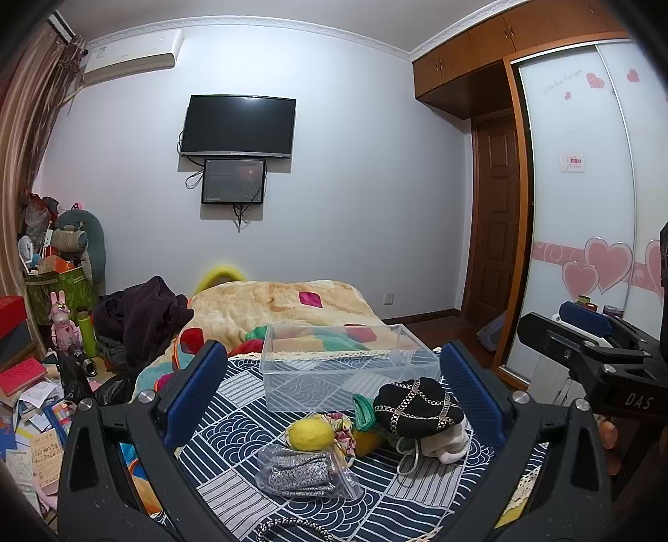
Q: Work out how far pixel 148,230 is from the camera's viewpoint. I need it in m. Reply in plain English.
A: The range from the camera to pixel 148,230 is 1.34 m.
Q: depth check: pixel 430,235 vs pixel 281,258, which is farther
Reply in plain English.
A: In terms of distance to the camera, between pixel 430,235 and pixel 281,258 the larger belongs to pixel 430,235.
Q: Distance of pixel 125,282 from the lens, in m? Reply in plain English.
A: Seen from the camera, pixel 125,282 lies at a depth of 1.31 m.
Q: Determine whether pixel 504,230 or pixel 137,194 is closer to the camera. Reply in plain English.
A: In the comparison between pixel 504,230 and pixel 137,194, the closer to the camera is pixel 137,194.
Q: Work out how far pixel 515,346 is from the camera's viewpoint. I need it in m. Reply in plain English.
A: By my estimate, pixel 515,346 is 1.20 m from the camera.
